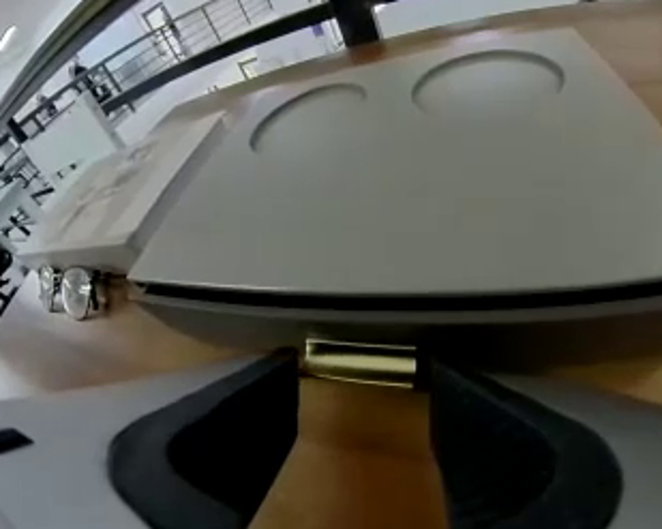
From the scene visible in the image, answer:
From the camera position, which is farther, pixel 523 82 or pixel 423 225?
pixel 523 82

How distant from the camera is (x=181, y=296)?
0.483 ft

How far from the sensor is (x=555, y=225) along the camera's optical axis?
0.083 m

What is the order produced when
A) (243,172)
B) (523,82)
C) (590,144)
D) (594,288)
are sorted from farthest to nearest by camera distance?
(243,172) > (523,82) > (590,144) > (594,288)

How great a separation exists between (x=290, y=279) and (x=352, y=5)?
0.484 m

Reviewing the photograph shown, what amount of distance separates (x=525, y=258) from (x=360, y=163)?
0.274 ft

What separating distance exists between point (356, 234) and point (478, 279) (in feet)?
0.152

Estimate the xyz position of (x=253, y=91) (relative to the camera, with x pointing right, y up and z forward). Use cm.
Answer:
(-12.6, 26.5, 44.9)

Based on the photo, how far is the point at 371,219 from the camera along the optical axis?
0.117m

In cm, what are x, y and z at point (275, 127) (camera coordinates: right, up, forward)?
(-3.9, 9.0, 20.0)

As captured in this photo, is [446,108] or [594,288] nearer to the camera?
[594,288]

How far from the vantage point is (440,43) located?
0.302 meters

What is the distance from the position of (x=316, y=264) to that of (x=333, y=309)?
0.018m

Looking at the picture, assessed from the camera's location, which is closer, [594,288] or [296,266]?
[594,288]

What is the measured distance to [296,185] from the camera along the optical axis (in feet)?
0.488

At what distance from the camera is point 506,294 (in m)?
0.082

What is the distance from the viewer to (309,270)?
0.115 metres

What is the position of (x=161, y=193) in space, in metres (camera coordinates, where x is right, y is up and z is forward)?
(-0.134, 0.051, 0.237)

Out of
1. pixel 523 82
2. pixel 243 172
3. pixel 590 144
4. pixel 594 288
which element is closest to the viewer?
pixel 594 288

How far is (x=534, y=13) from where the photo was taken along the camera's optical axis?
10.58 inches

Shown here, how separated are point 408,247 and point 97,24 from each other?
83.2cm

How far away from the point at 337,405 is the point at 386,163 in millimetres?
107

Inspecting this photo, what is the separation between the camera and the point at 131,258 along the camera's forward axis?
8.78 inches
